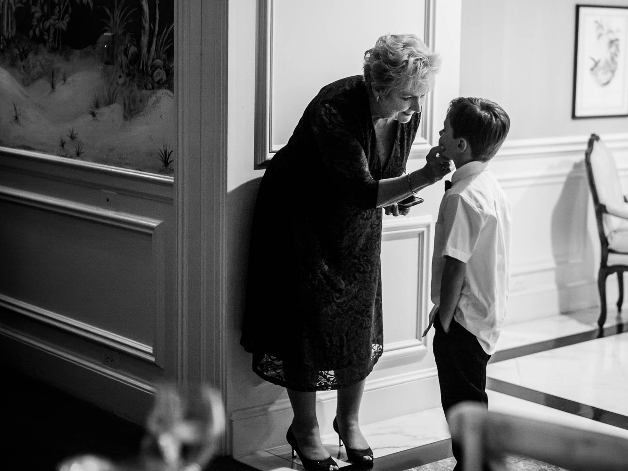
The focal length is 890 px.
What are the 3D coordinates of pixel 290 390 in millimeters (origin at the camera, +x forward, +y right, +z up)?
(3058, -82, -536)

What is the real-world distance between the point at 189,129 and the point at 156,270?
1.92 feet

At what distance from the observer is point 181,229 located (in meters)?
3.21

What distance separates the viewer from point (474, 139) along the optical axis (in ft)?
8.43

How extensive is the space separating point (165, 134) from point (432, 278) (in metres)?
1.20

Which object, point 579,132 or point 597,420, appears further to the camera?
point 579,132

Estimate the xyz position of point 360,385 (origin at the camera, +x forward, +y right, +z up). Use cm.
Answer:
(314, 16, -53)

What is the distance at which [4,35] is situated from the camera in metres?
4.08

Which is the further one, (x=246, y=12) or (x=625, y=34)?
(x=625, y=34)

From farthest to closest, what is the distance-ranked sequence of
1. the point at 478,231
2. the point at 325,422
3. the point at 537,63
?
the point at 537,63, the point at 325,422, the point at 478,231

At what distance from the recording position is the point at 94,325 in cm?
373

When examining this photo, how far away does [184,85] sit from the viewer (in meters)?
3.13

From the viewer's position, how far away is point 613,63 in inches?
227

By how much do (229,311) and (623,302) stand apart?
370 cm

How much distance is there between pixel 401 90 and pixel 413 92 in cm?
4

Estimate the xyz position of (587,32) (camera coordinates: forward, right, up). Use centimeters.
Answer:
(556, 171, 127)

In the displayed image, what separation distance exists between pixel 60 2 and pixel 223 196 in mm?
1344

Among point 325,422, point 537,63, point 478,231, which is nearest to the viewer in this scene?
point 478,231

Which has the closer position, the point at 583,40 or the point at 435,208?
the point at 435,208

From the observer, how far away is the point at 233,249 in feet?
10.1

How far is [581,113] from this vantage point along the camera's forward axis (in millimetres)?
5650

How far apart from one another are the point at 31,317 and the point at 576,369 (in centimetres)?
264

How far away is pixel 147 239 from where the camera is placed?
11.2 feet
